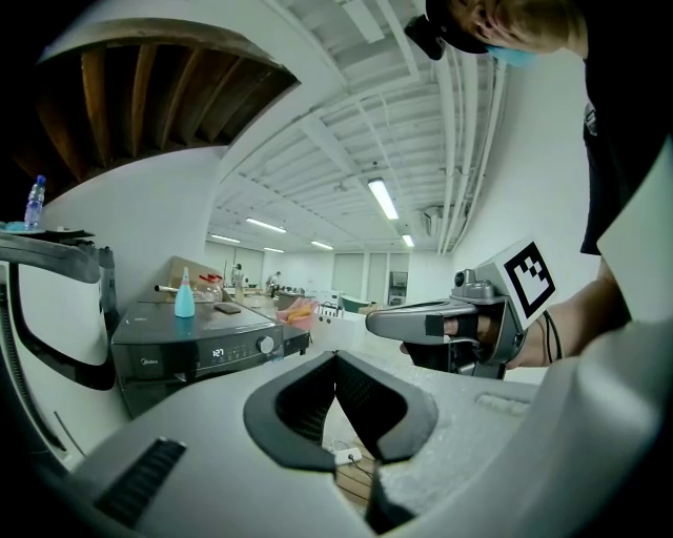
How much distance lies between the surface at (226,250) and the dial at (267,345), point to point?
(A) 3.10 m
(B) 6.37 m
B
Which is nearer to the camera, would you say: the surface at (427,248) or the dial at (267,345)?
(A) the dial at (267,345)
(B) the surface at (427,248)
A
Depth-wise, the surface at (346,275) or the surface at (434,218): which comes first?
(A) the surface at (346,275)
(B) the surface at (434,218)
B
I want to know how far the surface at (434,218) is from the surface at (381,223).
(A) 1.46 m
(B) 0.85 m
A
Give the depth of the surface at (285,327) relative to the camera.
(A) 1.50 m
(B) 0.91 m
A
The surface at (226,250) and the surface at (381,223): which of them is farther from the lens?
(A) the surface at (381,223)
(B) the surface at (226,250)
B
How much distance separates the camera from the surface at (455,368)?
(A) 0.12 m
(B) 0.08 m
A
